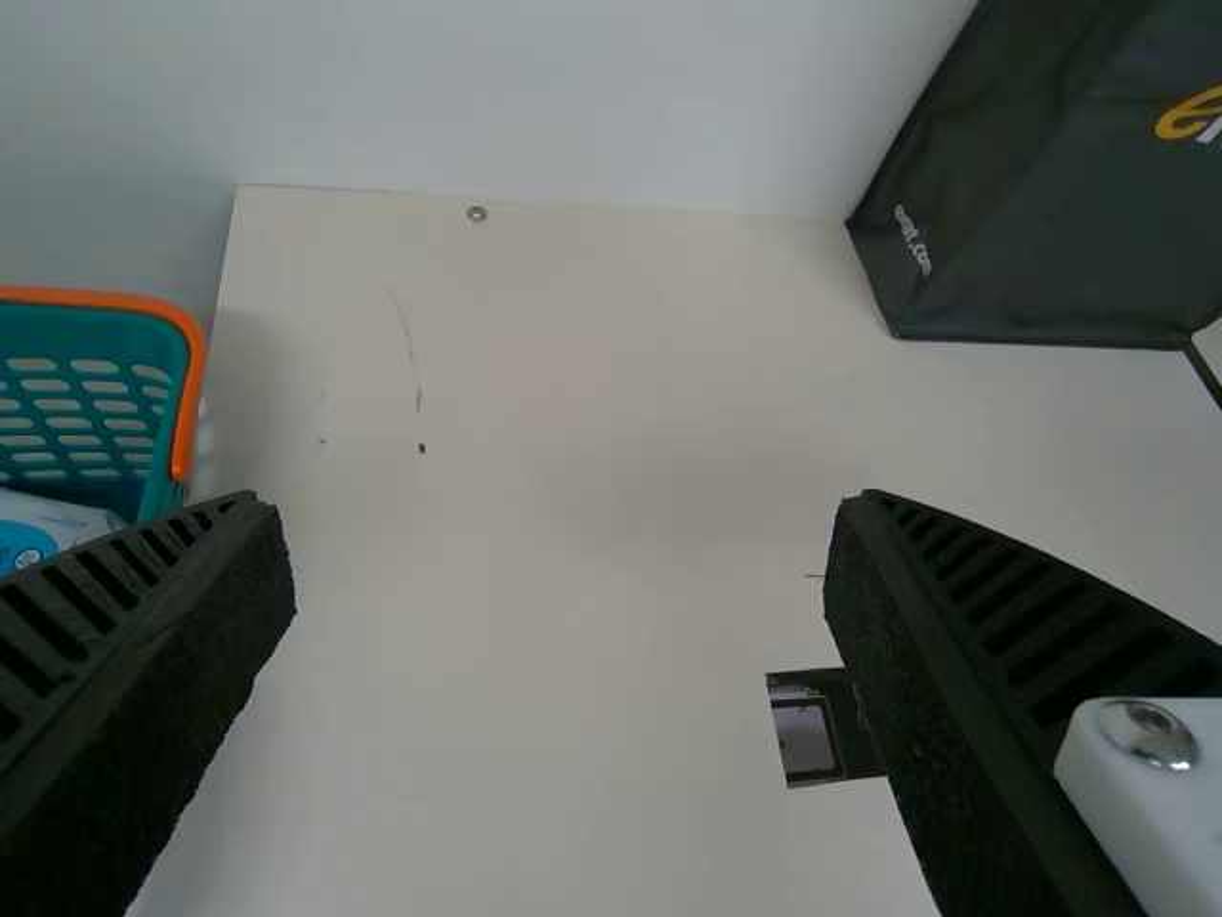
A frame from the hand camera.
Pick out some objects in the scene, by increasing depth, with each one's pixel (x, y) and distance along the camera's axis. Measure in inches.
- black bag: [1056, 178]; 18.1 in
- teal plastic basket: [100, 392]; 18.2 in
- white blue package: [33, 530]; 18.7 in

